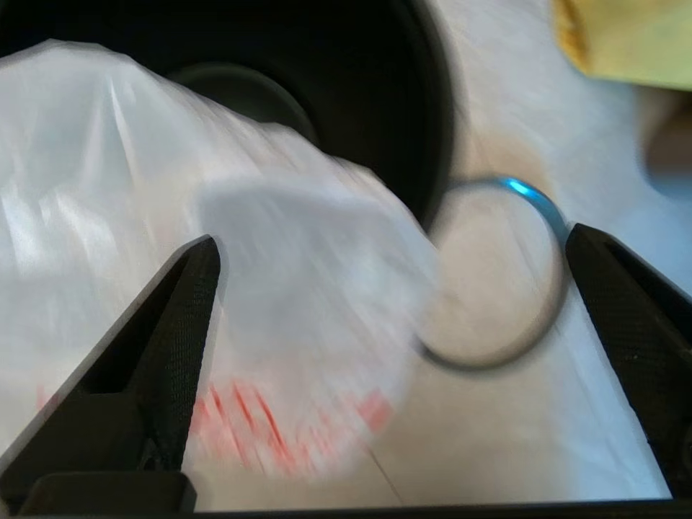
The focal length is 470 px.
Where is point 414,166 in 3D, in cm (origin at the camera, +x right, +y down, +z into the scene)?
(4.4, -6.0, 30.7)

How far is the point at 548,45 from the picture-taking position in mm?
585

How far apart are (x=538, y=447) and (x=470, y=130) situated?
448mm

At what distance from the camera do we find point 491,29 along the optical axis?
0.56m

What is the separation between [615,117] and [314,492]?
62.3 cm

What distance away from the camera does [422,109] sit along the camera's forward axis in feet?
0.96

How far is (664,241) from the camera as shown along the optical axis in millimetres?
673

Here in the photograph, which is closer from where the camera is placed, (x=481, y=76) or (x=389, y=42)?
(x=389, y=42)

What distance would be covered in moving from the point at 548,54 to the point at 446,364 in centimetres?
41.0

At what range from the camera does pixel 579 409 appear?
667mm

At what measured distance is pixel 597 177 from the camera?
62.9 cm

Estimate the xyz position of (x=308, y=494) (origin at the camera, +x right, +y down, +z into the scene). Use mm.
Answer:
(-47, 288, 575)

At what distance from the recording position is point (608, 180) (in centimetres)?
63.4

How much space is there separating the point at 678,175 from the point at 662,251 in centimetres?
12.8

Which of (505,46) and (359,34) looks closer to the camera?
(359,34)

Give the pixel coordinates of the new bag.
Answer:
(132, 216)

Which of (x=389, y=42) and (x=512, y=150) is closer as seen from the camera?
(x=389, y=42)

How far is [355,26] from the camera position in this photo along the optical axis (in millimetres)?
304
